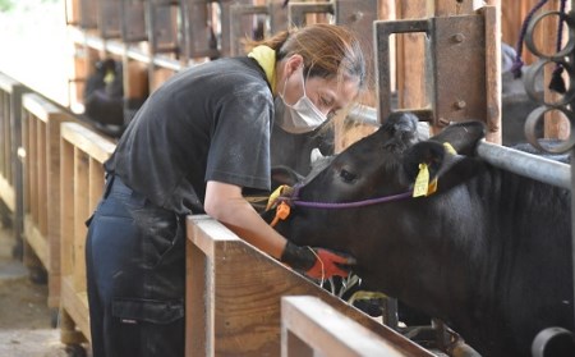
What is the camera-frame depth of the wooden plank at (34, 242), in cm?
1174.4
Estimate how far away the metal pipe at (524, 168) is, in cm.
545.8
